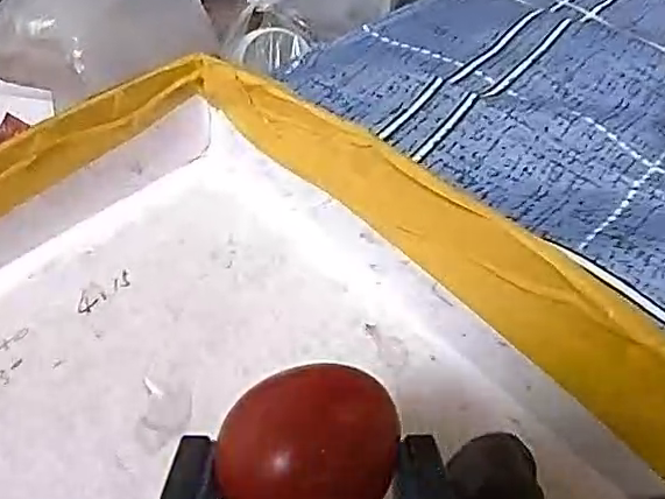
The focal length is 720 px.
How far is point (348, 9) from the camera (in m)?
0.753
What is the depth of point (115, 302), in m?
0.213
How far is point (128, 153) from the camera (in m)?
0.232
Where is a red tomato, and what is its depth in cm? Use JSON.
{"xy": [306, 454], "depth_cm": 10.6}
